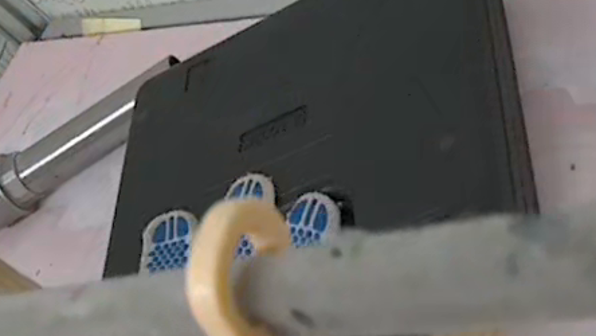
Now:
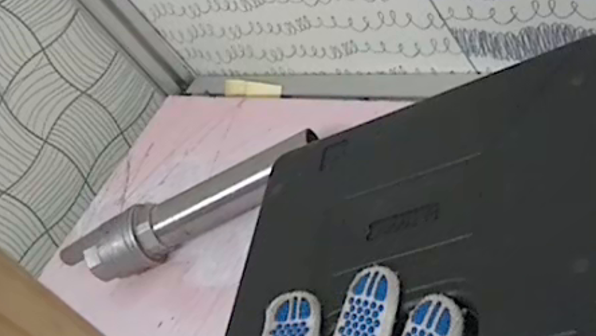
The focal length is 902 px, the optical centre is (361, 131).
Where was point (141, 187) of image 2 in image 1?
[3, 139]
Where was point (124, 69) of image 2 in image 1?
out of view
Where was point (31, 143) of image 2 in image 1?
out of view
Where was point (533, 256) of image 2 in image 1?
[401, 141]
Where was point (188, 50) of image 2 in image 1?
out of view
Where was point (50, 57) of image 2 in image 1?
out of view
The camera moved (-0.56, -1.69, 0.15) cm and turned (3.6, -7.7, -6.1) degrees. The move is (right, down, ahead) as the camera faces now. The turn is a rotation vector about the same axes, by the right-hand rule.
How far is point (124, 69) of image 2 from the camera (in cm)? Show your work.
Same point in image 1: out of view, so can't triangulate
Depth ≈ 91.0 cm
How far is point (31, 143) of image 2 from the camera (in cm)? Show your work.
Same point in image 1: out of view, so can't triangulate
Depth ≈ 84.4 cm
